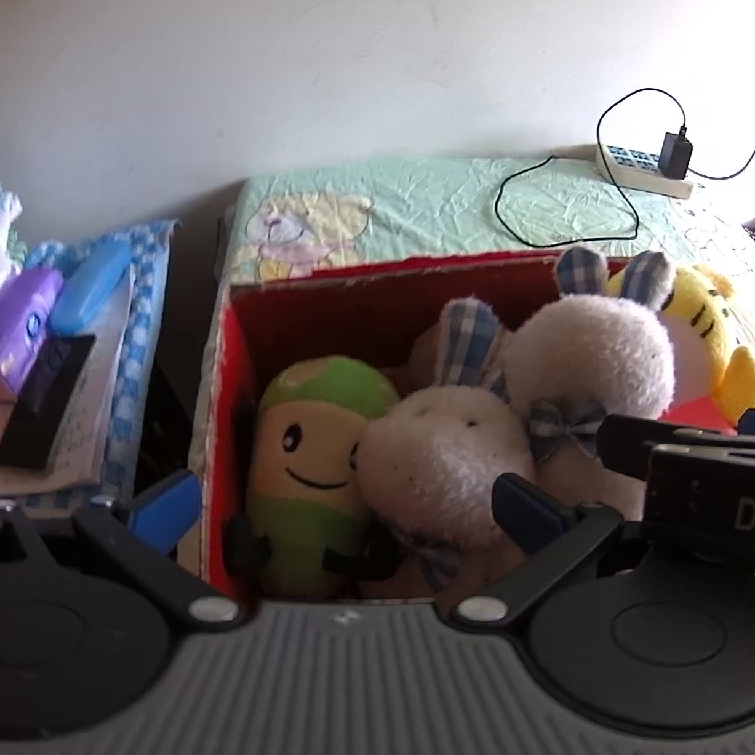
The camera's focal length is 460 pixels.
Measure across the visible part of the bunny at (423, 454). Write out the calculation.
Actual size ≈ 7.1 cm
Opposite edges: (357, 456), (530, 451)
Size in pixels = √((530 - 357)² + (456 - 451)²) = 173 px
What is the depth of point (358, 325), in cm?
27.4
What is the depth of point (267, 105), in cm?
53.4
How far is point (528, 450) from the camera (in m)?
0.18
